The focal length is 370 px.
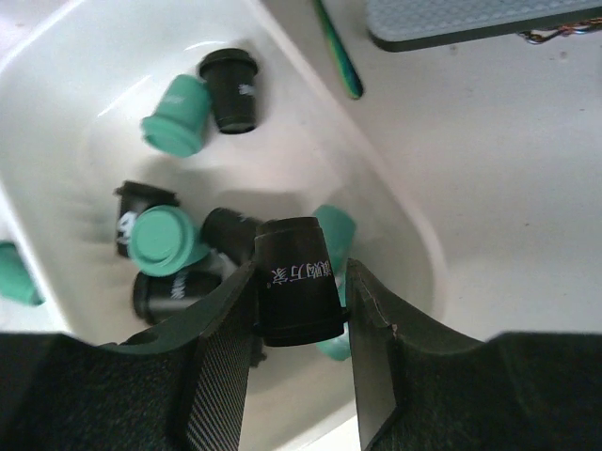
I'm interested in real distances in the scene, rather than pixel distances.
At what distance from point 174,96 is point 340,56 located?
102 millimetres

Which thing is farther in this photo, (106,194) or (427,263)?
(106,194)

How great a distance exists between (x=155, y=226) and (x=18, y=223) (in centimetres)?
6.5

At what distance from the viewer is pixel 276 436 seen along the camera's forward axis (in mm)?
200

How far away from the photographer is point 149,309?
0.198 m

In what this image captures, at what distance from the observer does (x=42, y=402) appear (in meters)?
0.031

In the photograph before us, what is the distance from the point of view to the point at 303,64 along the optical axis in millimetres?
164

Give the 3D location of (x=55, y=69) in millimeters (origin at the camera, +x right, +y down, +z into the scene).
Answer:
(-143, -91, 211)

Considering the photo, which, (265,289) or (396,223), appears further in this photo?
(396,223)

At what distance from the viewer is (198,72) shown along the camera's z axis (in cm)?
21.4

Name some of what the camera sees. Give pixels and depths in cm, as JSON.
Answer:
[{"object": "black capsule", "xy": [295, 278], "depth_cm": 12.7}]

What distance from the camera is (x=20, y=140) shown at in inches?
8.21

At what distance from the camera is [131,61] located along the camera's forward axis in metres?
0.231

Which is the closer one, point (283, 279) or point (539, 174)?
point (283, 279)

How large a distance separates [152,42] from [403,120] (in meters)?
0.158

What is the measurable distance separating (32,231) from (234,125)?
0.117 meters

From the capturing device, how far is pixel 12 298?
0.737ft

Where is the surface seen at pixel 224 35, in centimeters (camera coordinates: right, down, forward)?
(-4.8, -11.6, 22.1)
